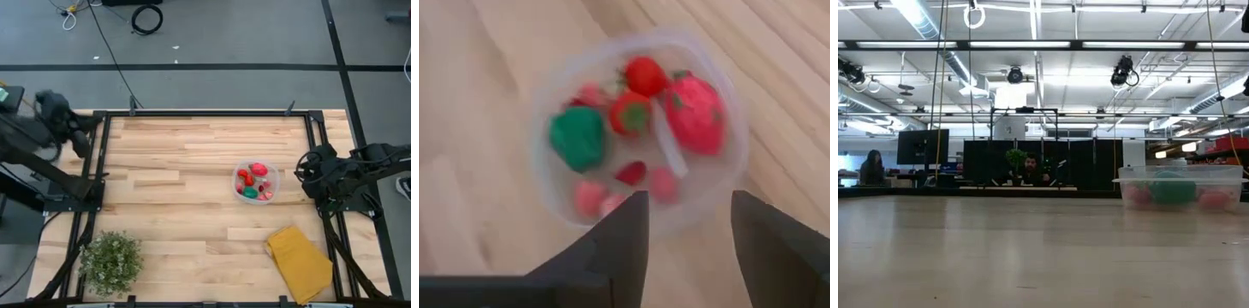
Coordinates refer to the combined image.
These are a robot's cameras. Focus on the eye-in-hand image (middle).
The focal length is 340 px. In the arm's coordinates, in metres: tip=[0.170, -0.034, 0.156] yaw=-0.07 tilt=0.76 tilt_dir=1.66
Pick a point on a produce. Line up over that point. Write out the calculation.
Produce: pixel (631, 112)
Spot straight below the gripper: (708, 249)
Offset right in the image ~ -0.060 m
Offset up in the image ~ 0.107 m
Image right, in the arm's axes = (cos(yaw), sin(yaw)) = (cos(-0.07), sin(-0.07)) = (0.998, -0.070)
Image up, in the arm's axes = (-sin(yaw), cos(yaw)) = (0.070, 0.998)
Move = offset right * image right + offset up * image up = -0.060 * (0.998, -0.070) + 0.107 * (0.070, 0.998) = (-0.052, 0.111) m
Target = tip + move = (0.170, -0.034) + (-0.052, 0.111) = (0.118, 0.077) m
Distance to move = sqrt((-0.052)**2 + 0.111**2) = 0.123 m
Already lined up (within 0.02 m)? 0.123 >= 0.02, so no
